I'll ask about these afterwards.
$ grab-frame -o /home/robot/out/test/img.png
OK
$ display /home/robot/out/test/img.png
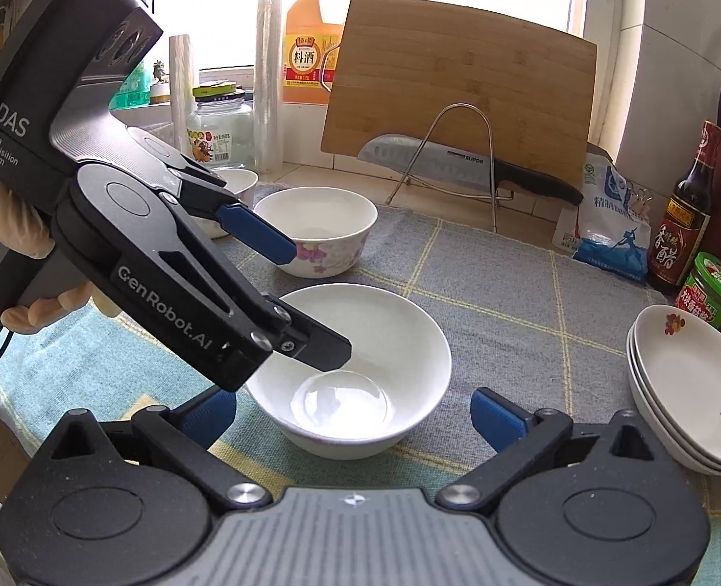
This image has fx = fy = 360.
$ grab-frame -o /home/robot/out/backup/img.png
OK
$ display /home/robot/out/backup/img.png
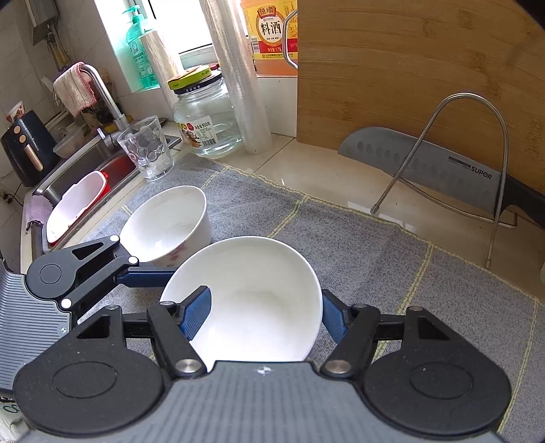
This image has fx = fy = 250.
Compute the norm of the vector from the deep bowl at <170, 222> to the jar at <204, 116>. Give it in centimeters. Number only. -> 18.0
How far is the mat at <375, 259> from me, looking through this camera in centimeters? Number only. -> 22.5
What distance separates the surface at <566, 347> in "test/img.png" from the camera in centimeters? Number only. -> 28.0
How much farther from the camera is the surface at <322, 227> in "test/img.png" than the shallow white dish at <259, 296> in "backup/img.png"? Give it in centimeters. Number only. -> 19.9
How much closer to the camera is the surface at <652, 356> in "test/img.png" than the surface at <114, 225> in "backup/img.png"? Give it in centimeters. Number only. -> 9.7
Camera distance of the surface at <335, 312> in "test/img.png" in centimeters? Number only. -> 21.8
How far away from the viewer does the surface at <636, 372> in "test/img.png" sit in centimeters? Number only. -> 20.9
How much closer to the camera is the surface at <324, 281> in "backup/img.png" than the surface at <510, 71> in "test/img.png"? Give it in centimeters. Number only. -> 16.7
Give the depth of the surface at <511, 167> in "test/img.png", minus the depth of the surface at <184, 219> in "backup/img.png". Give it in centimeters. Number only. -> 11.4
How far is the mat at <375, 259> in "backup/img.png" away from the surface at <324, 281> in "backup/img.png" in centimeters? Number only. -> 5.5
